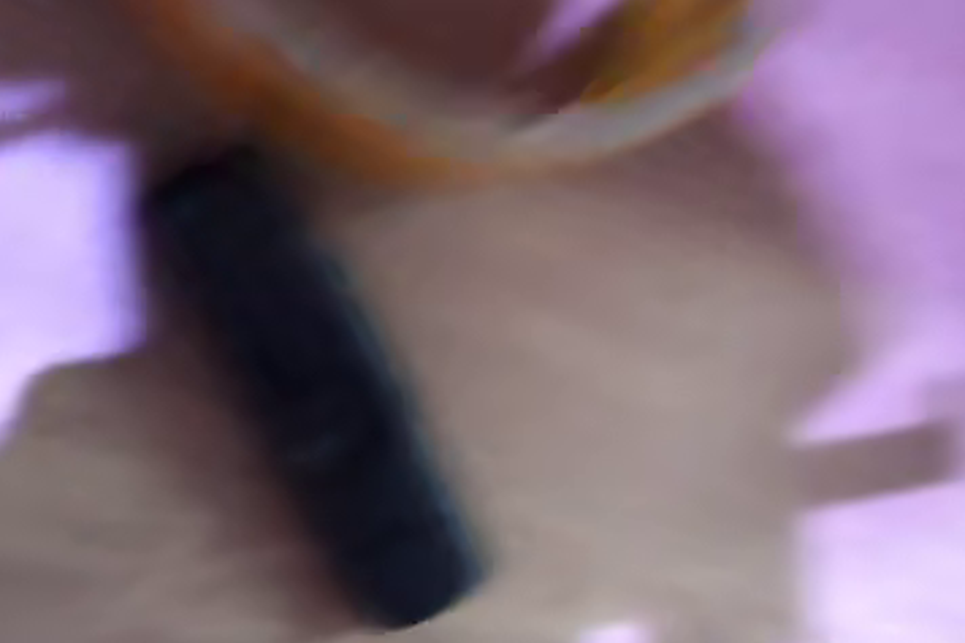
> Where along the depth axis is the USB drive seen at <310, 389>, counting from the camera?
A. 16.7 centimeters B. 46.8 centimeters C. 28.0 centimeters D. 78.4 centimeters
A.
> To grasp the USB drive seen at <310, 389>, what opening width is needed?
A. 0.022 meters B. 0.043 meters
A.
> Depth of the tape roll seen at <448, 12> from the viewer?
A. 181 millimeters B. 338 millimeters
A.
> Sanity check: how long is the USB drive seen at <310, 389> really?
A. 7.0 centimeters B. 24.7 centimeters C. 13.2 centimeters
A.
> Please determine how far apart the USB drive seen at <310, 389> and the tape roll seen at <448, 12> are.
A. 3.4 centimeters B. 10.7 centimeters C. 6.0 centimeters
C.
